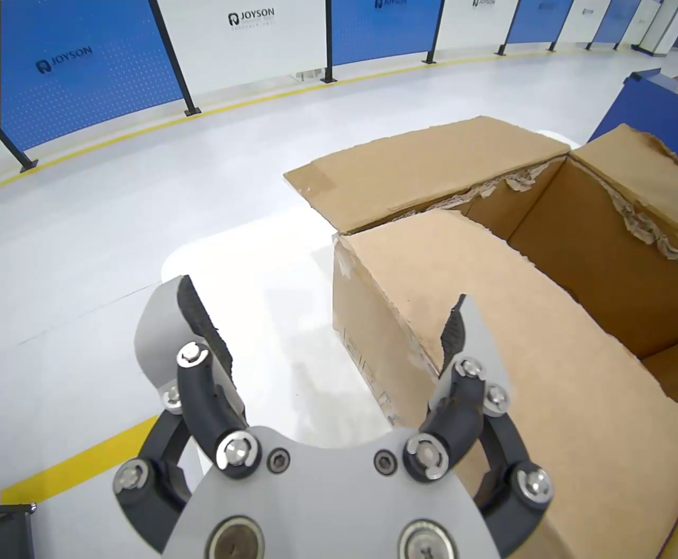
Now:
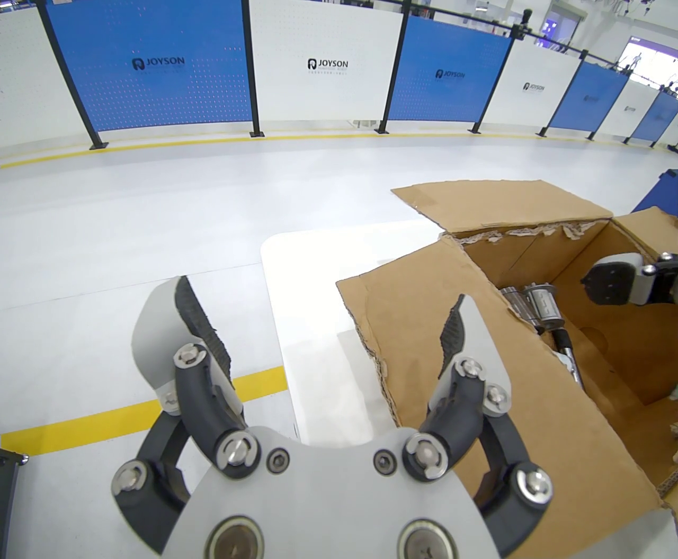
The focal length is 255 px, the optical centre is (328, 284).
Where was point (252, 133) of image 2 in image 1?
[187, 112]
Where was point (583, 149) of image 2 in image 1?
[545, 63]
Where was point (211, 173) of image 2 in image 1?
[150, 169]
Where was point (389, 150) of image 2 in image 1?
[339, 101]
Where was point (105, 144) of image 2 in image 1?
[34, 162]
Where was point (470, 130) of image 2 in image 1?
[424, 61]
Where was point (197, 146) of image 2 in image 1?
[130, 140]
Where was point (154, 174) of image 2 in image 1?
[90, 184]
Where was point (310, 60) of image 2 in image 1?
[231, 15]
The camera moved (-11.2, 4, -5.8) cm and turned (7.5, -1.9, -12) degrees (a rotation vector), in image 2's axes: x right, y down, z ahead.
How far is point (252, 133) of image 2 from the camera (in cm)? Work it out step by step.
Same point in image 1: (187, 112)
Lens distortion: too large to triangulate
Depth ≈ 248.3 cm
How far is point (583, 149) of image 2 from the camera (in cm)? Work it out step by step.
Same point in image 1: (545, 63)
Lens distortion: too large to triangulate
Depth ≈ 380.0 cm
